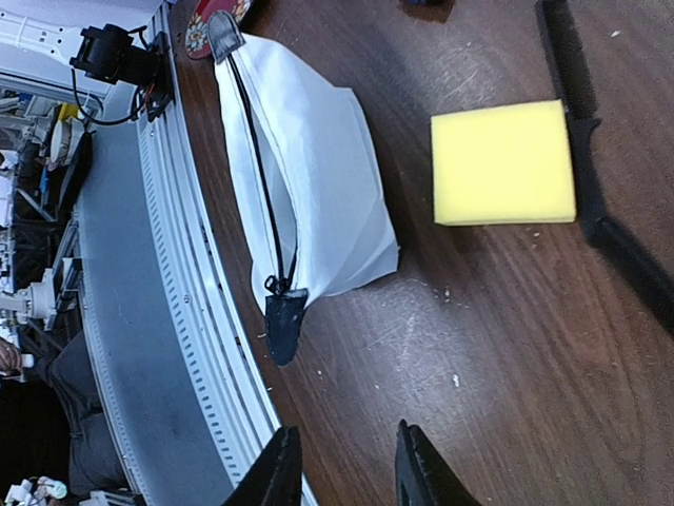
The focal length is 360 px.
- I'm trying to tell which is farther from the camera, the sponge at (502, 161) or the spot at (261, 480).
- The sponge at (502, 161)
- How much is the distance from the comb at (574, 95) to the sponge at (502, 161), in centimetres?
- 7.8 cm
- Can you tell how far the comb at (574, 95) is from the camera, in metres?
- 0.186 m
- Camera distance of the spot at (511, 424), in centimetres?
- 20.5 cm
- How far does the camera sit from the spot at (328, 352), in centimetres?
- 29.0 cm
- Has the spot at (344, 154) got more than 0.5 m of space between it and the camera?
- No
